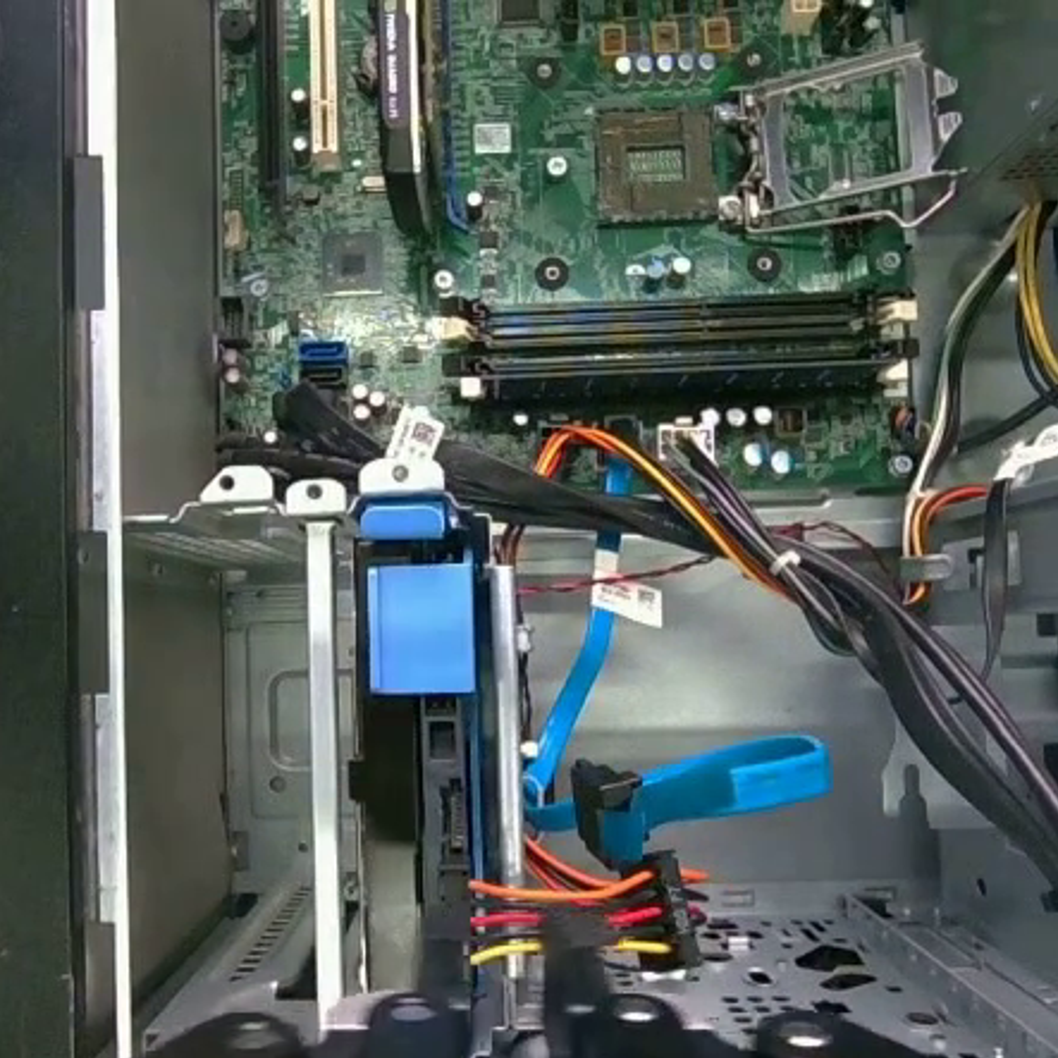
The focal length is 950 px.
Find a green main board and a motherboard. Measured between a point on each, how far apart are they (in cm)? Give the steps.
Green main board: pixel (524, 94), depth ≈ 34.0 cm
Motherboard: pixel (495, 225), depth ≈ 33.8 cm
Gap in the image plane ≈ 5.0 cm
Depth gap = 34.0 - 33.8 = 0.2 cm
Distance = √(gap in the image plane² + depth gap²) = √(5.0² + 0.2²) = 5.0 cm
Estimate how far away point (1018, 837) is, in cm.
21.5
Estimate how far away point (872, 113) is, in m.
0.332
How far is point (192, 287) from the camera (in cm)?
29.6
